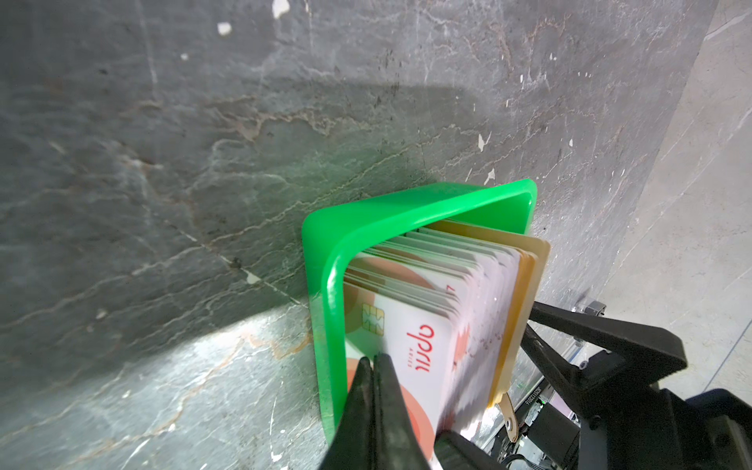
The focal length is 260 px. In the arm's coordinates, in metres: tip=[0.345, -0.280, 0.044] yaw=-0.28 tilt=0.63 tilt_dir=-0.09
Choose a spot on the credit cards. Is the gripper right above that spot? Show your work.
Credit cards: pixel (427, 325)
Spot straight below the gripper: (330, 320)
Gap right in the image ~ 0.012 m
Gap up in the image ~ 0.024 m
Image right, in the arm's axes = (cos(yaw), sin(yaw)) = (cos(-0.28), sin(-0.28)) = (0.961, -0.276)
Image up, in the arm's axes = (-sin(yaw), cos(yaw)) = (0.276, 0.961)
Move = gap right * image right + gap up * image up = 0.012 * (0.961, -0.276) + 0.024 * (0.276, 0.961) = (0.018, 0.020) m
New position = tip + move = (0.345, -0.280) + (0.018, 0.020) = (0.363, -0.260) m
Distance to move = sqrt(0.018**2 + 0.020**2) = 0.027 m
Lined up (within 0.02 m)? 0.027 >= 0.02, so no
